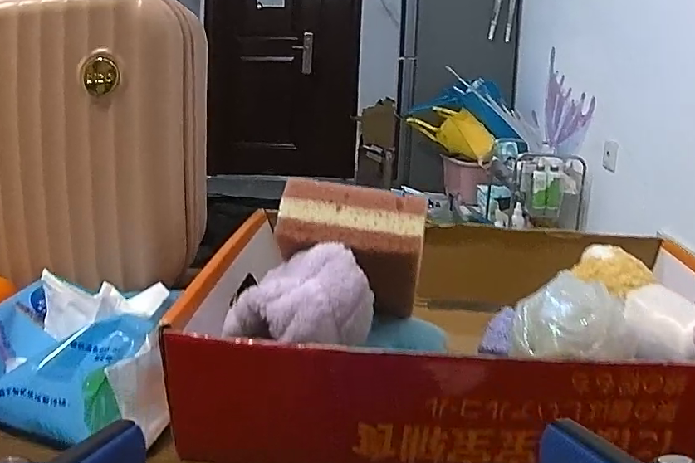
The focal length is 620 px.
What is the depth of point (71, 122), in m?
0.37
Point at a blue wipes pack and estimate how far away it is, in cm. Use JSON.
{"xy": [58, 358], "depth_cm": 28.4}
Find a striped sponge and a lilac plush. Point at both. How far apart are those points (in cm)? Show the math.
Striped sponge: at (357, 225), depth ≈ 28.7 cm
Lilac plush: at (303, 291), depth ≈ 26.2 cm
Difference across the image ≈ 3.8 cm
Depth difference = 28.7 - 26.2 = 2.5 cm
Straight-line distance = sqrt(difference across the image^2 + depth difference^2) = sqrt(3.8^2 + 2.5^2) = 4.5 cm
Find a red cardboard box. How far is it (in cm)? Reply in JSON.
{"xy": [482, 408], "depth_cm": 25.9}
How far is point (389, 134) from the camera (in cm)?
395.3
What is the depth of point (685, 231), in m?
1.29
